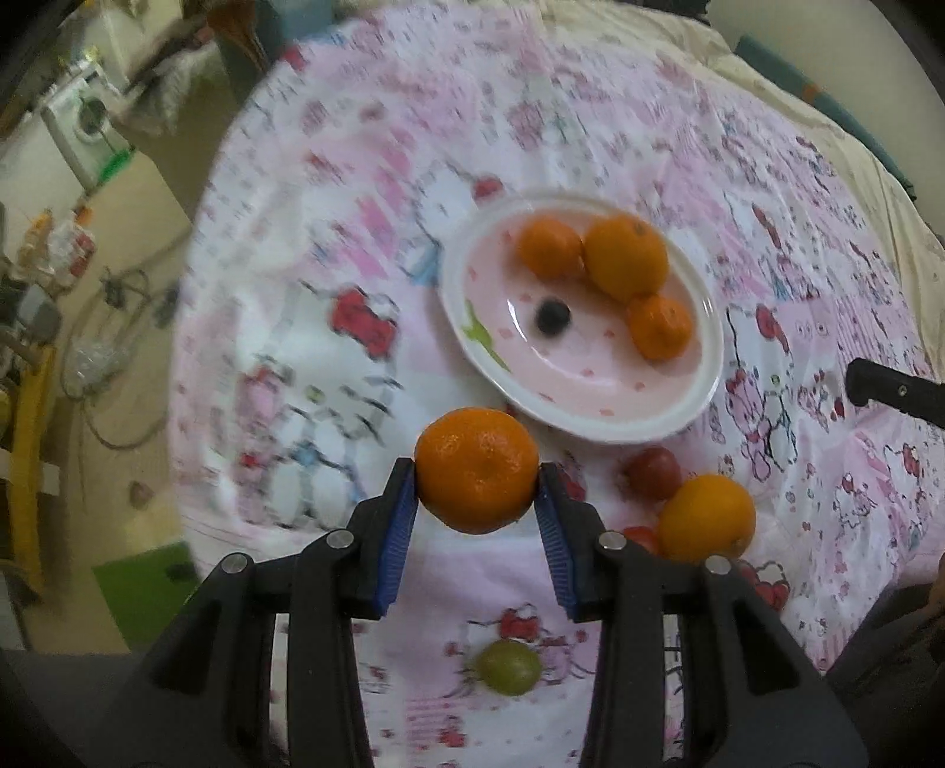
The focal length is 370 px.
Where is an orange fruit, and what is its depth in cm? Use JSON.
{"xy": [477, 459], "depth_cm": 10.8}
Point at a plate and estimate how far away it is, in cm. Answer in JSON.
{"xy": [585, 382], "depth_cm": 21.8}
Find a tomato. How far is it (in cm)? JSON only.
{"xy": [648, 534], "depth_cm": 16.9}
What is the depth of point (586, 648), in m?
0.152
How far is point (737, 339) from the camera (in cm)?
23.3
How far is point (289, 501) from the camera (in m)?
0.156
